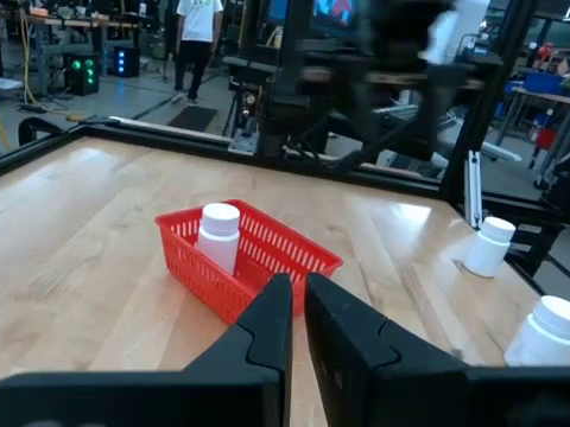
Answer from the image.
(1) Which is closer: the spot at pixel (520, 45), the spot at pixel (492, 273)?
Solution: The spot at pixel (492, 273), by the look of it.
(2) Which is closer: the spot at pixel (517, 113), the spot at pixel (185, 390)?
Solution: The spot at pixel (185, 390), by the look of it.
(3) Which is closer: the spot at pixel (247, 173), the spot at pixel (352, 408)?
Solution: The spot at pixel (352, 408), by the look of it.
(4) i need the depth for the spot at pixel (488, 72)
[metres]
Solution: About 0.388 m.
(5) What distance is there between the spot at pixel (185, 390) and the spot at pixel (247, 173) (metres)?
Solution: About 0.667 m apart.
